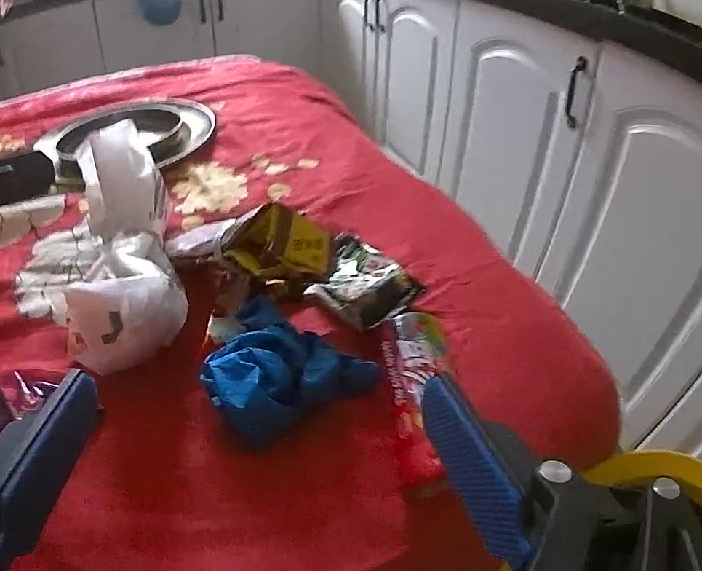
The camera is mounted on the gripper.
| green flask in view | 0. |
| camera depth of the point at 547,228 | 81.0 centimeters. |
| scrunched blue plastic wrapper position in the image | 278,376 |
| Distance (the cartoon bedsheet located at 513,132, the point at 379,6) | Not in view. |
| the point at 292,55 camera range | 152.9 centimeters. |
| yellow-brown foil packet pixel | 278,238 |
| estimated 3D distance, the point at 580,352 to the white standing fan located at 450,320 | Not in view. |
